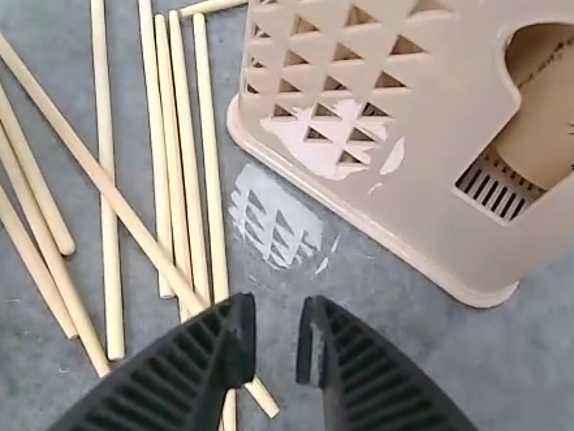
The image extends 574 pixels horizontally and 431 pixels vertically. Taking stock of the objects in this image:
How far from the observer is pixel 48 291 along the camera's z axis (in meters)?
0.216

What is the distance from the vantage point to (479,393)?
0.749 ft

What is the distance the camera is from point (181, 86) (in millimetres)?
261

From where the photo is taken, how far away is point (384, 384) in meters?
0.100

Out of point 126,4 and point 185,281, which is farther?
point 126,4

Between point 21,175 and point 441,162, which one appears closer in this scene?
point 441,162

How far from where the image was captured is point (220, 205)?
24.2 cm

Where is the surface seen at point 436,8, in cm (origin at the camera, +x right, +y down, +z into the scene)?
(3.8, -5.2, 14.7)

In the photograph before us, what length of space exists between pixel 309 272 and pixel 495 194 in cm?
8.1

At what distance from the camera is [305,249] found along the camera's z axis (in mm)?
243

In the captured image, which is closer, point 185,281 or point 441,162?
point 441,162

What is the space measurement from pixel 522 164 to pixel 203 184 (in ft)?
0.420

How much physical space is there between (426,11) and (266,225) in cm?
11.9

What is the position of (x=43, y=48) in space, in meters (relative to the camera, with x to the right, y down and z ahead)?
(-0.107, -0.074, 0.263)

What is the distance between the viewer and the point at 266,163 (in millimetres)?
253

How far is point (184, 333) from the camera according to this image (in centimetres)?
11.1

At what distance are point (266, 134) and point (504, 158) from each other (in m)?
0.099

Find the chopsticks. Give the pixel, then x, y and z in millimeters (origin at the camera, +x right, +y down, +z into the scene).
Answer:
(106, 159), at (-73, -23, 240)
